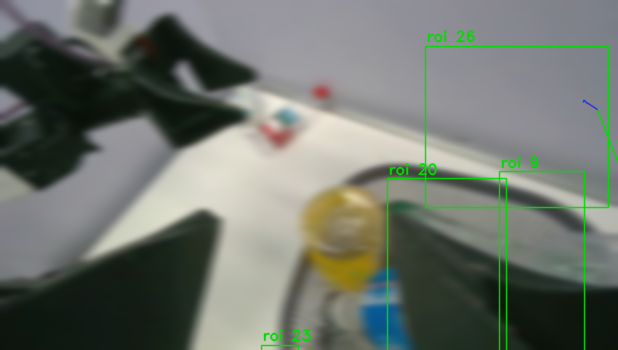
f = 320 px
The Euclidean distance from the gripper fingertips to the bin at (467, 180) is 22.5 centimeters.
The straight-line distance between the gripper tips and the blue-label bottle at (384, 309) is 10.3 centimeters.
